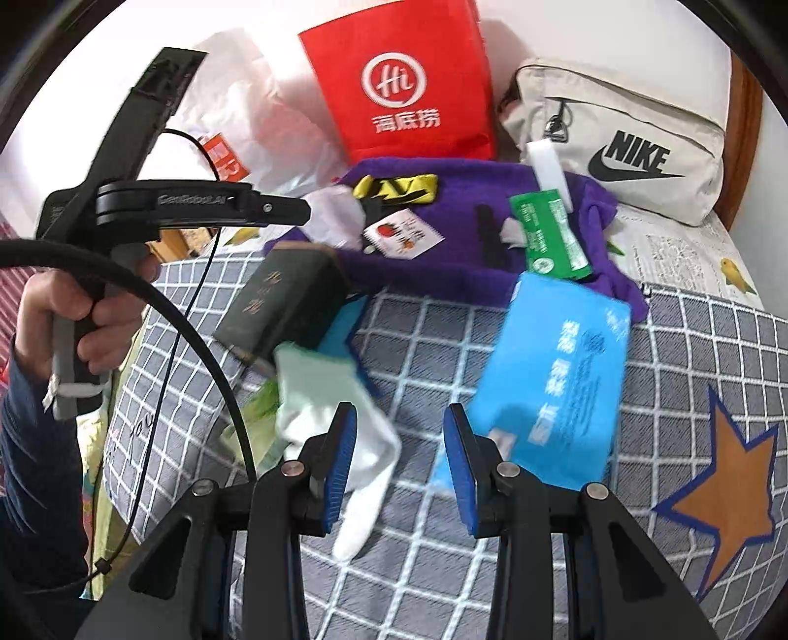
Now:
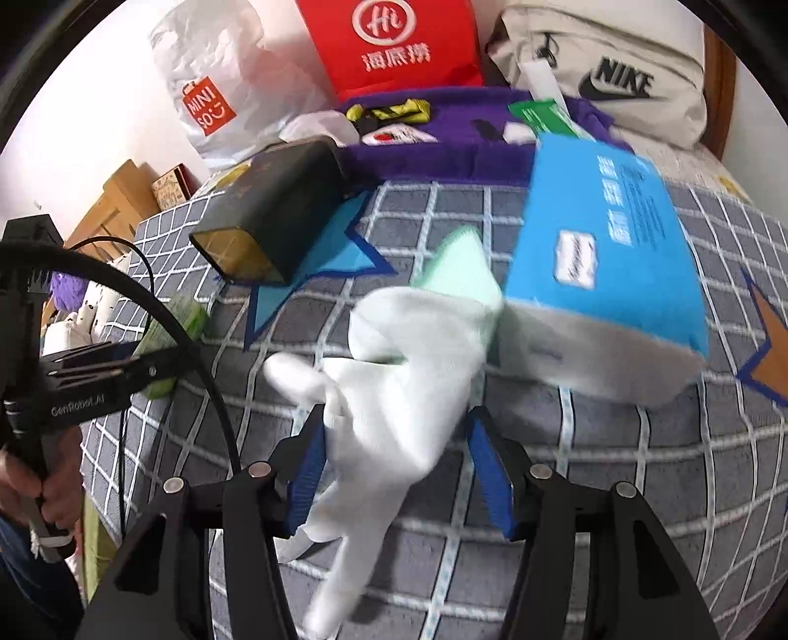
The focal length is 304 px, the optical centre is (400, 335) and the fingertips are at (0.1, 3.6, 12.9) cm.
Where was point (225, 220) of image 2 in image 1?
[242, 337]
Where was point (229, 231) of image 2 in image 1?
[245, 350]
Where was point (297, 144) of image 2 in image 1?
[303, 246]
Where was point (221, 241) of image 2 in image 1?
[239, 350]
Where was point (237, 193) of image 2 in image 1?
[250, 307]
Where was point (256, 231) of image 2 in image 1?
[267, 351]
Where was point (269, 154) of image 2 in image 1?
[277, 253]
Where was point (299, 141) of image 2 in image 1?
[306, 238]
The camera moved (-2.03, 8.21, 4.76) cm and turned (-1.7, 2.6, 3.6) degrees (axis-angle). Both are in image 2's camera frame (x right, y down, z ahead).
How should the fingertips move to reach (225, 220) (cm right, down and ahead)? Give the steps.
In image 1: (242, 337)
Lens distortion: too large to triangulate
Depth by eye ≈ 16.8 cm
Right of the camera ≈ -11.7 cm
Down from the camera ≈ -7.6 cm
From the fingertips = (right, down, depth) - fingertips = (-11.7, -7.6, 16.8) - (0.1, 3.6, 12.9) = (-11.8, -11.2, 3.9) cm
Would closing now pinch that exact spot? no
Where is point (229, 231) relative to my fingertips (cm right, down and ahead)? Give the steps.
In image 1: (245, 350)
Lens distortion: too large to triangulate
Depth by eye ≈ 16.4 cm
Right of the camera ≈ -10.9 cm
Down from the camera ≈ -6.7 cm
From the fingertips = (right, down, depth) - fingertips = (-10.9, -6.7, 16.4) - (0.1, 3.6, 12.9) = (-11.0, -10.3, 3.5) cm
Would closing now pinch that exact spot? no
